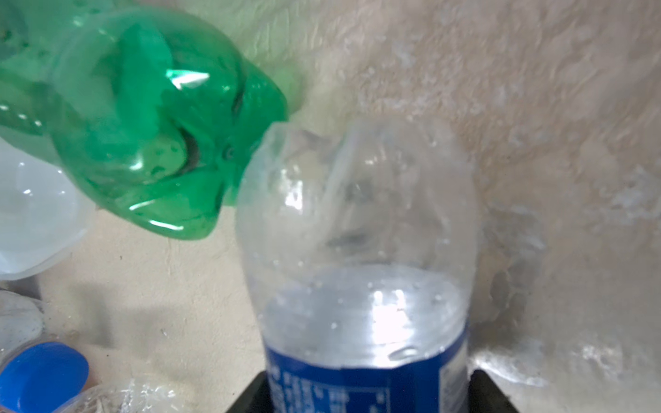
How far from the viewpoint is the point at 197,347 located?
0.555ft

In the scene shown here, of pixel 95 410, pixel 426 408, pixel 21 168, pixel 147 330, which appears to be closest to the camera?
pixel 426 408

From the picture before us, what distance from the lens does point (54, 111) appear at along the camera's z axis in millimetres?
93

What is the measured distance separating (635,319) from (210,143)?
0.436 feet

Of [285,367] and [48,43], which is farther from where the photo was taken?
[48,43]

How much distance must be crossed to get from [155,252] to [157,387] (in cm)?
7.2

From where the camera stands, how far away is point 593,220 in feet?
0.28

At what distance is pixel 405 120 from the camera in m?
0.11

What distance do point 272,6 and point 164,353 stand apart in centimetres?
16.8

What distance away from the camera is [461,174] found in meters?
0.10

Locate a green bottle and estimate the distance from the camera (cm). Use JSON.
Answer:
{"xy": [122, 108], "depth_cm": 8.3}

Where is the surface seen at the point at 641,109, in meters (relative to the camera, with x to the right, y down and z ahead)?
(0.085, -0.025, 0.077)

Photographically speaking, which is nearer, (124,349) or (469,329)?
(469,329)

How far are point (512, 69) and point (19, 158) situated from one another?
7.11 inches

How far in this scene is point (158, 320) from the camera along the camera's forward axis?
18.0 cm

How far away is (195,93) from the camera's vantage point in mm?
87

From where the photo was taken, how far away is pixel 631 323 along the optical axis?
0.272 feet

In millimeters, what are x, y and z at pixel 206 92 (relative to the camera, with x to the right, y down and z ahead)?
(-31, -27, 88)
